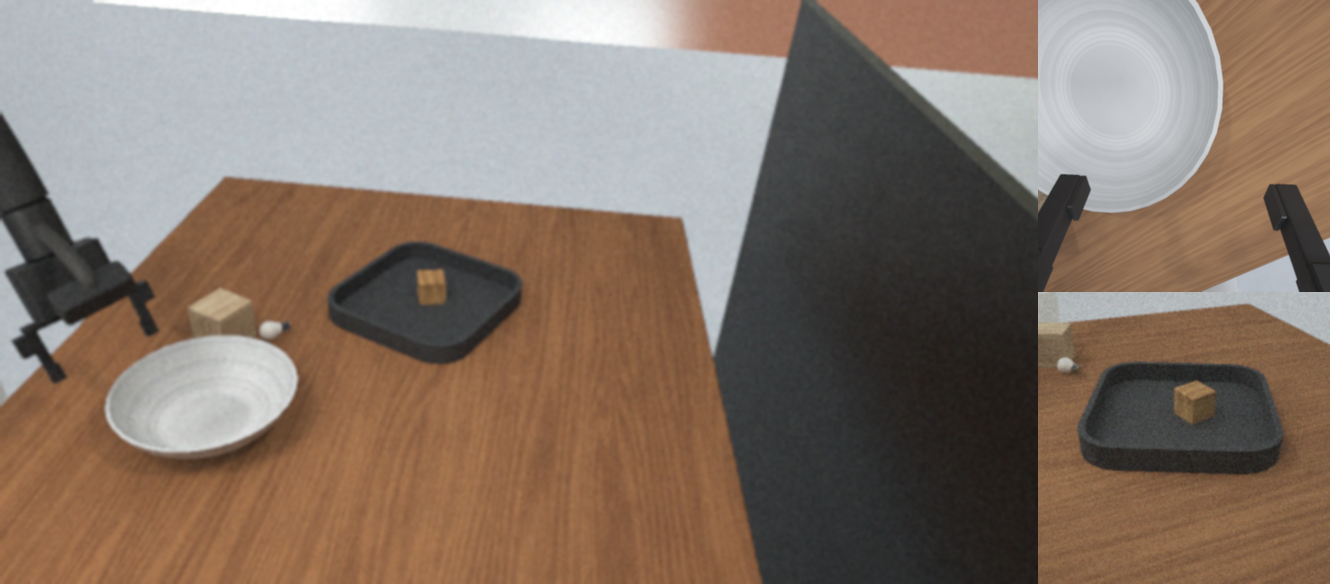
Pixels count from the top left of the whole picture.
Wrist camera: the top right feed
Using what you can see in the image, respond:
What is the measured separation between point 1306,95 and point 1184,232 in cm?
17.9

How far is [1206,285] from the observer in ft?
0.873

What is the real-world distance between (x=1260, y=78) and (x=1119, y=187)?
157mm

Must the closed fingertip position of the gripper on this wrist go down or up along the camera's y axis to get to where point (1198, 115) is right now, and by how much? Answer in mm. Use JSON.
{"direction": "up", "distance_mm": 43}

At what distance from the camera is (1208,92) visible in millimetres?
168

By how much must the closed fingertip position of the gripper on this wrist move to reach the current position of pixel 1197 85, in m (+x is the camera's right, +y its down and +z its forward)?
(0.014, -0.066, 0.073)

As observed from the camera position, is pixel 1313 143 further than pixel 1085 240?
No

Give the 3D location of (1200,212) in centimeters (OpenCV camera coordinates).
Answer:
(1.7, 7.0, 23.8)

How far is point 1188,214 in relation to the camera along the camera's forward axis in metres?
0.240

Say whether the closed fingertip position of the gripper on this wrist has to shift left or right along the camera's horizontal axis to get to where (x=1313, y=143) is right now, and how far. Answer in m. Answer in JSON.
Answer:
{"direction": "right", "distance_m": 0.117}

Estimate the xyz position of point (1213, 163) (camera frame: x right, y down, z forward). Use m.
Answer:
(0.028, 0.017, 0.221)

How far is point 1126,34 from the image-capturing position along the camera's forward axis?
0.621ft

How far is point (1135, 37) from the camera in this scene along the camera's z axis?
0.189 meters

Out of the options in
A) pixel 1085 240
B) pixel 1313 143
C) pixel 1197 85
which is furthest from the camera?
pixel 1085 240

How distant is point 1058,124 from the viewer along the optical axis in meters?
0.214

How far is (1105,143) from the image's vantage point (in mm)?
220

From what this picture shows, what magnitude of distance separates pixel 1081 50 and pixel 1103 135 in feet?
0.256

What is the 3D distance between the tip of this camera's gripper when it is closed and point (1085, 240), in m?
0.218

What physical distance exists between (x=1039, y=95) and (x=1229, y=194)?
20.4 cm

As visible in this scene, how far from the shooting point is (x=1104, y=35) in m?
0.191

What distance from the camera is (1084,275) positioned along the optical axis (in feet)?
0.925

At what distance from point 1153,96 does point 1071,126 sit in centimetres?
8.8

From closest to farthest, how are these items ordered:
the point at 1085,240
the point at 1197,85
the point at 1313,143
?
the point at 1197,85 < the point at 1313,143 < the point at 1085,240

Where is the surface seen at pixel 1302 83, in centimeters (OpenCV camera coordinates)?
(9.8, -5.1, 19.3)

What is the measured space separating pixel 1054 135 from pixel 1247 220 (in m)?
0.209

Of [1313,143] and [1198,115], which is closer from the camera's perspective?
[1198,115]
